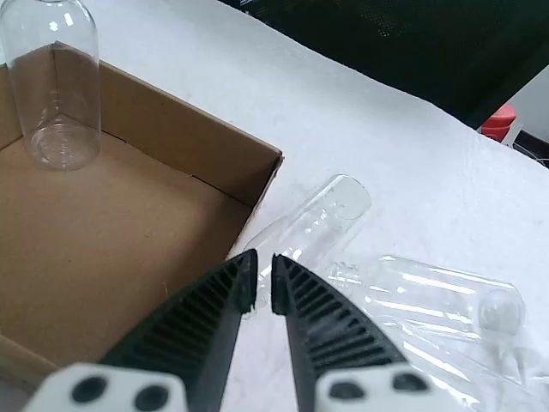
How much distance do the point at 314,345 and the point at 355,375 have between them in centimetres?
1.7

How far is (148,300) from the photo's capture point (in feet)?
0.644

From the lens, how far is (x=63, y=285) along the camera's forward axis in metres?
0.188

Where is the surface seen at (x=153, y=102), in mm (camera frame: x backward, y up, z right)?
(-225, 60, -75)

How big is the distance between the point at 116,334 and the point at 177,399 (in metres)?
0.131

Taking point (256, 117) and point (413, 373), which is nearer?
point (413, 373)

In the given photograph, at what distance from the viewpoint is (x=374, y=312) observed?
0.771ft

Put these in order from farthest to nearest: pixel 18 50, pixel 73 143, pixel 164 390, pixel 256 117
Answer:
pixel 256 117 → pixel 73 143 → pixel 18 50 → pixel 164 390

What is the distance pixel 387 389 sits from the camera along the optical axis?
0.072 meters

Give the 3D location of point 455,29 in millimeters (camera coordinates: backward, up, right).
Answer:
(-431, 196, 193)

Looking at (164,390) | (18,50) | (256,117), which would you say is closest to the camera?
(164,390)

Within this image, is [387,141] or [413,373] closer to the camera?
[413,373]

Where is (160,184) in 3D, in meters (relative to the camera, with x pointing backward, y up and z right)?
(-0.244, 0.013, -0.076)

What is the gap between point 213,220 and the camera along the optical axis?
239 mm

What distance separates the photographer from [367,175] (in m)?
0.317

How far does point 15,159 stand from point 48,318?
10.2cm

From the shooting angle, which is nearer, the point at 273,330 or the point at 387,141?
the point at 273,330

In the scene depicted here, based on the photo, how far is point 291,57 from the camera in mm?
402

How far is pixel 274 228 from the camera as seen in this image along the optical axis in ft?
0.826

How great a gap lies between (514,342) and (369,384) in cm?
23.2

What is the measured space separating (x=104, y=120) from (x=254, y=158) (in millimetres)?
104

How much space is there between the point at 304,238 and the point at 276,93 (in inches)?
6.29

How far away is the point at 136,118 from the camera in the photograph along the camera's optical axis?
9.35 inches
